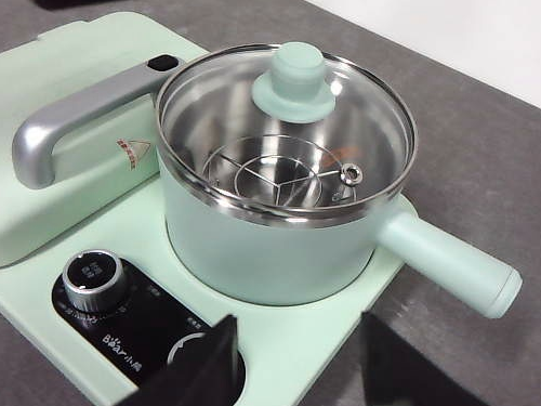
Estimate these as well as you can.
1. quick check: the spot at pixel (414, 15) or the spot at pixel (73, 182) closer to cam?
The spot at pixel (73, 182), I think.
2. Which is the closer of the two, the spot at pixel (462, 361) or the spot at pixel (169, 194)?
Looks like the spot at pixel (169, 194).
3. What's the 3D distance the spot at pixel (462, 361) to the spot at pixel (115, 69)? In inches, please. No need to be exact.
Around 14 inches, point to point.
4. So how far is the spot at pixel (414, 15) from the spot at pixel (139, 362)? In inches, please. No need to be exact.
approx 23 inches
